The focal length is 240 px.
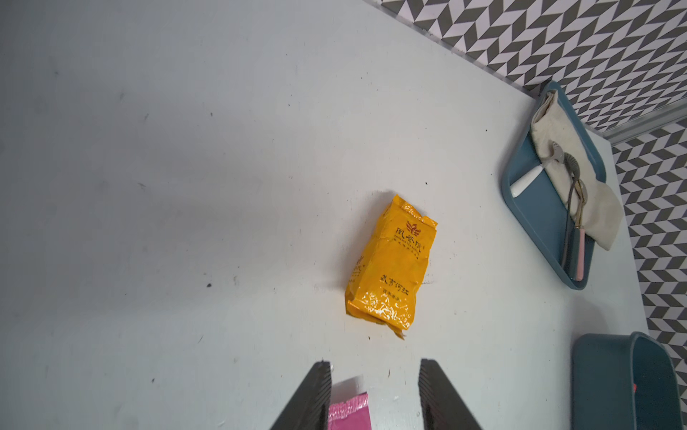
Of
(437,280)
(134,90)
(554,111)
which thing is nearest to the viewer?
(134,90)

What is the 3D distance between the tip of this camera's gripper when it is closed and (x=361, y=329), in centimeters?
11.8

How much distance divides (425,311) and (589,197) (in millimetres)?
400

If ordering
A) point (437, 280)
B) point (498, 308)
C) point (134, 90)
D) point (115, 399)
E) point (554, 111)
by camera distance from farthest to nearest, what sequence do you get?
point (554, 111) → point (498, 308) → point (437, 280) → point (134, 90) → point (115, 399)

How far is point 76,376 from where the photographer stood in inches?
5.04

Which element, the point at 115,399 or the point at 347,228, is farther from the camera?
the point at 347,228

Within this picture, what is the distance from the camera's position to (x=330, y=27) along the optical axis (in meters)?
0.258

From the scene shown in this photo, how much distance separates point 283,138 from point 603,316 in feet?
1.895

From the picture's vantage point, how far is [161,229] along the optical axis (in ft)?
0.513

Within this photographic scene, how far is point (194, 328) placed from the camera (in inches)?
6.08

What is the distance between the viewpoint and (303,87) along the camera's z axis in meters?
0.228

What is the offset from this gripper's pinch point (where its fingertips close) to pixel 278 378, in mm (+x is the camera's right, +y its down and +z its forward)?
(-53, 54, 76)

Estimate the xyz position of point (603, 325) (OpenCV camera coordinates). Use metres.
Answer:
(0.428, 0.166, 0.408)

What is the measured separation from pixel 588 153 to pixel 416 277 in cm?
51.3

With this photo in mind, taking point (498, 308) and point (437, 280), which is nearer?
point (437, 280)

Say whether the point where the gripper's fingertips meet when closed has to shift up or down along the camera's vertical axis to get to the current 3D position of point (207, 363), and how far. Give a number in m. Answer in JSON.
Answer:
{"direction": "down", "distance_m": 0.035}

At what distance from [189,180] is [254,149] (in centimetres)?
5.2

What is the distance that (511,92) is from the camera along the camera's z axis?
0.394 m

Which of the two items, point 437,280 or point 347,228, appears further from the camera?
point 437,280

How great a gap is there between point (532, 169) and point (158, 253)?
1.525 ft

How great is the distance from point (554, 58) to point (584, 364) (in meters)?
0.432

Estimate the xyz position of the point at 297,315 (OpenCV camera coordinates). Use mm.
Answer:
(-42, 68, 185)

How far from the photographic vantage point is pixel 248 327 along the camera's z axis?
16.8 centimetres

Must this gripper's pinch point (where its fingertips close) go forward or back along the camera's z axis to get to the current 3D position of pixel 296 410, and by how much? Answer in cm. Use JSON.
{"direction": "back", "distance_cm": 3.2}

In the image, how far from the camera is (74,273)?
0.442 ft

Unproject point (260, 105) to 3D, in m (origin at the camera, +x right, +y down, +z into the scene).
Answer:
(-0.078, -0.093, 0.205)

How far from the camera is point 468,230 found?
295 millimetres
